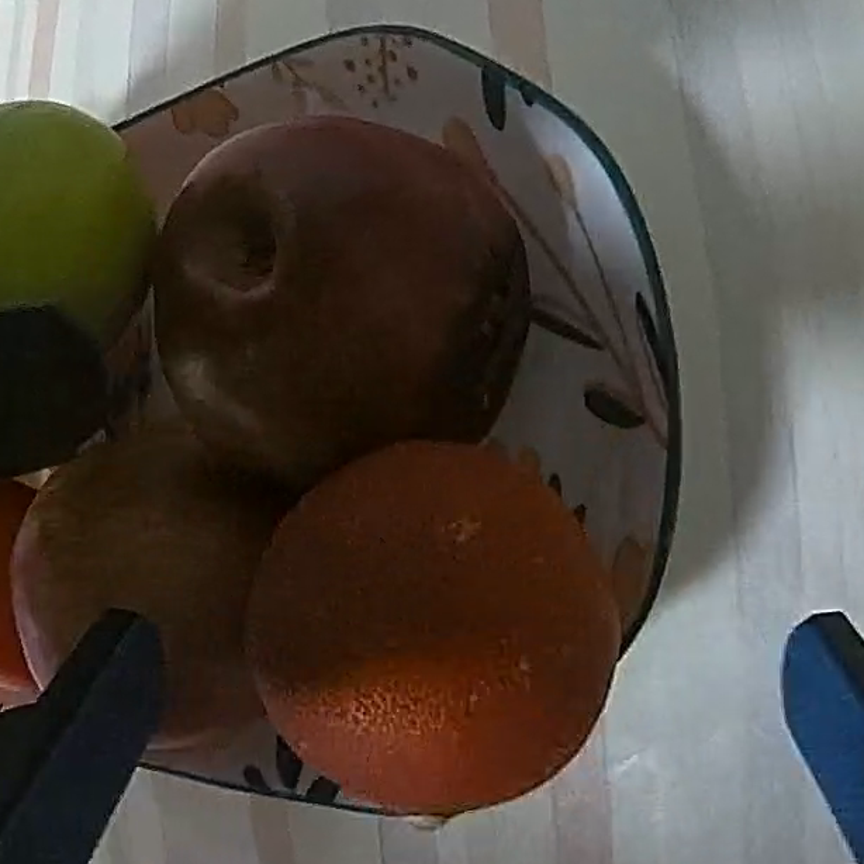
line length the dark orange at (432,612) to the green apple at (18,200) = 0.086 m
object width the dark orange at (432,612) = 0.050 m
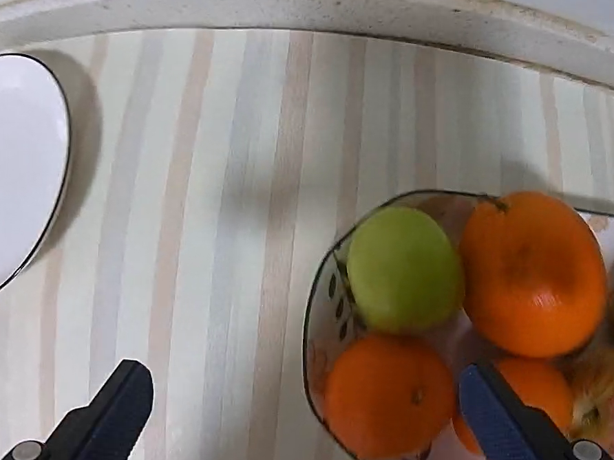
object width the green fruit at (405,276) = 0.048 m
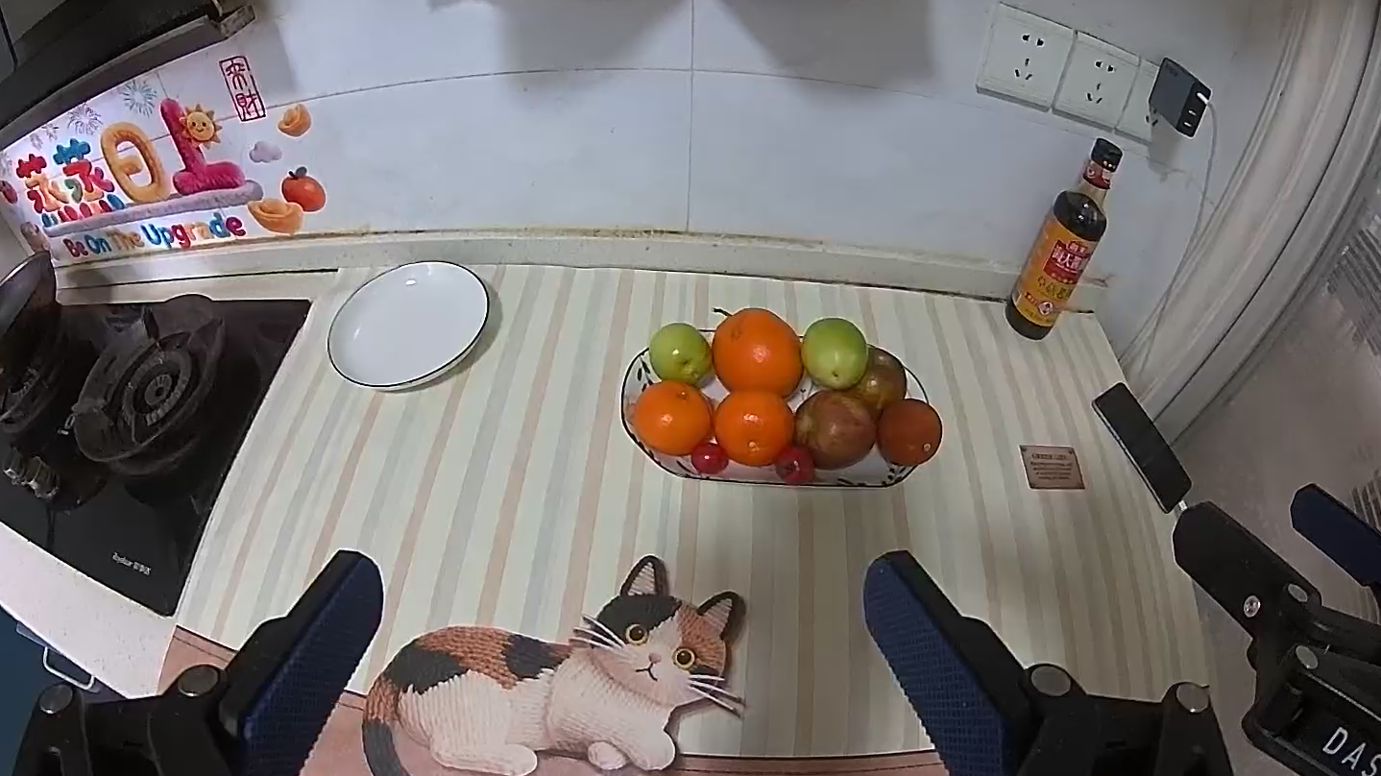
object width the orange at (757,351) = 0.073 m
